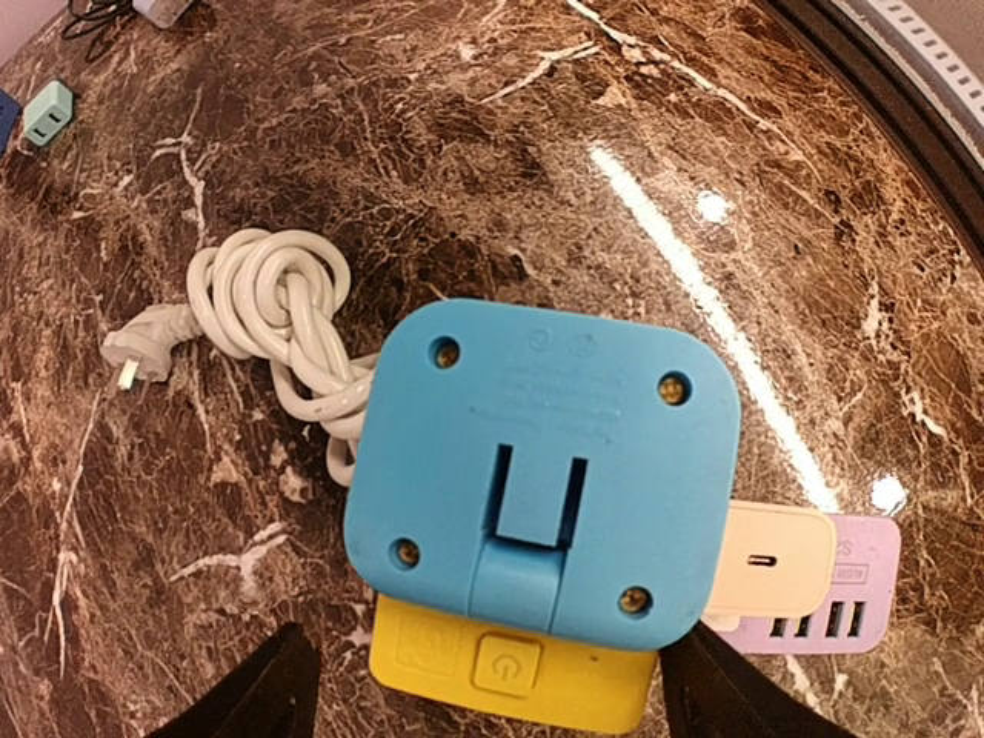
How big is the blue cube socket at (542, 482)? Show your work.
Physical span ≈ 5.4 cm
Opposite edges: (514, 626), (576, 315)
Span in pixels = √((576 − 514)² + (626 − 315)²) = 317 px
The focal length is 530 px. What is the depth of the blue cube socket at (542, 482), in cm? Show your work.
Depth = focal length × physical span ÷ span in pixels = 530 × 5.4 ÷ 317 = 9.0 cm
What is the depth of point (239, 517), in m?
0.203
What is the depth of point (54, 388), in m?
0.236
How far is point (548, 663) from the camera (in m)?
0.092
